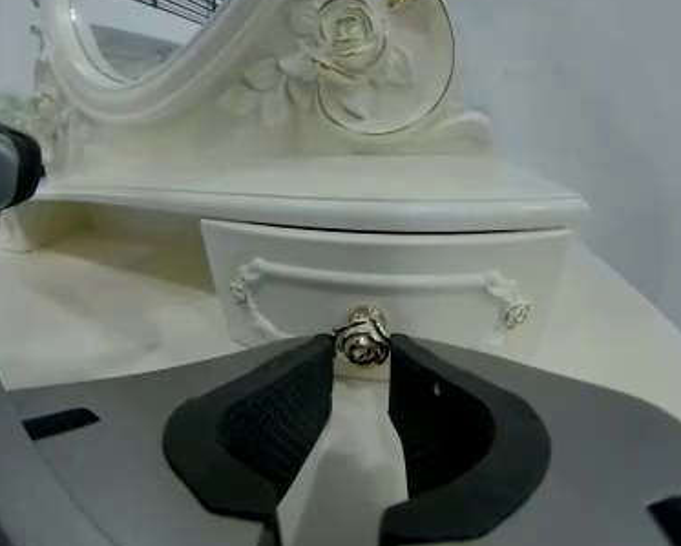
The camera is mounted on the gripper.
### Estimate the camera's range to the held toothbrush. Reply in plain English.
I can't find the held toothbrush in this picture.

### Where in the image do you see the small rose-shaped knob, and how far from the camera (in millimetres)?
<364, 333>, 110 millimetres

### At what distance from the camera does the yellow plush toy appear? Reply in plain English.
This photo doesn't show any yellow plush toy.

